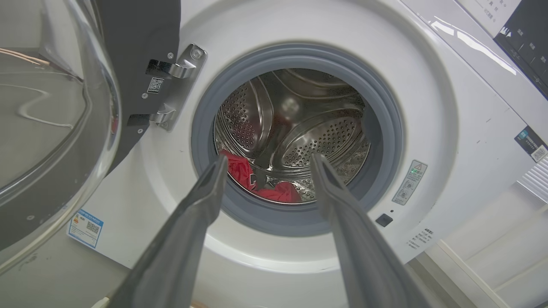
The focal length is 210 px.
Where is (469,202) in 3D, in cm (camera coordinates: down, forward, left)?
(8.8, 32.8, -32.0)

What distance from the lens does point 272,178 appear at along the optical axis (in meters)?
0.77

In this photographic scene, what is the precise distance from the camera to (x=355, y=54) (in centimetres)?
27.5

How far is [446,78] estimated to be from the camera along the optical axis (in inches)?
10.30

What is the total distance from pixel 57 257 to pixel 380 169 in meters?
0.71

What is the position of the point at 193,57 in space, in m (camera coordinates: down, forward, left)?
(-0.128, 0.293, 0.110)

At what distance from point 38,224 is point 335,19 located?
1.192ft

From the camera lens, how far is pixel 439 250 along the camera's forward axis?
151.4cm

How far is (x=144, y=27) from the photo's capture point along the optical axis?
0.19m

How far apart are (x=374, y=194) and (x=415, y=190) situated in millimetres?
68

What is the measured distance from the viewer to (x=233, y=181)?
47.4 cm

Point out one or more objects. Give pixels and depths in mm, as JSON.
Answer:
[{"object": "clothes", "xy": [278, 193], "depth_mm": 544}]

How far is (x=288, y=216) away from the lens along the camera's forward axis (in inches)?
17.39

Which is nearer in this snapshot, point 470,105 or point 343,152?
point 470,105

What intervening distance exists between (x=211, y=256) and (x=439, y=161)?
0.45 metres

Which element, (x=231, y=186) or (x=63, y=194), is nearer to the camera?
(x=63, y=194)

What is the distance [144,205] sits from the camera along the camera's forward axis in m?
0.39

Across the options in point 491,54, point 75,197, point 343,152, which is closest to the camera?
point 75,197
